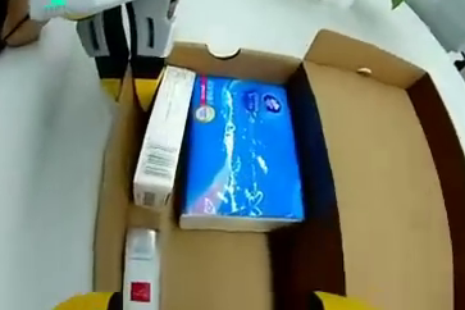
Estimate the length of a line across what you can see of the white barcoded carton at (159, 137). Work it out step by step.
Physical span: about 3.0 cm
Endpoints: (144, 134), (182, 142)
Span in pixels = sqrt((182 - 144)^2 + (142 - 134)^2) = 39 px
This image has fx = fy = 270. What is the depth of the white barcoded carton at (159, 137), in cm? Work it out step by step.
Depth = focal length * physical span / span in pixels = 270 * 3.0 / 39 = 20.8 cm
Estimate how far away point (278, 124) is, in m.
0.23
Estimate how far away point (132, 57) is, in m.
0.20
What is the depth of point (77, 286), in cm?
20.9
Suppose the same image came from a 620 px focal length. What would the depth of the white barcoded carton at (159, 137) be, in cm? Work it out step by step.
Depth = focal length * physical span / span in pixels = 620 * 3.0 / 39 = 47.7 cm
